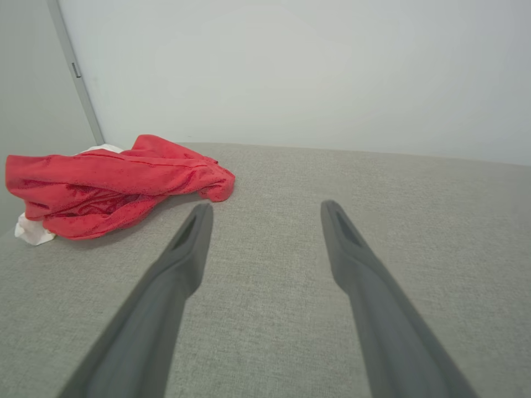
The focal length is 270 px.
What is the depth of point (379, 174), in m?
0.393
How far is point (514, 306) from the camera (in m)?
0.209
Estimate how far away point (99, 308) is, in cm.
21.4
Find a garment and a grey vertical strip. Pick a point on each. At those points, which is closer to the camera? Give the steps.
Garment: pixel (93, 191), depth ≈ 26.1 cm
Grey vertical strip: pixel (88, 108), depth ≈ 71.0 cm
Comparison: 26.1 < 71.0
Closer: garment
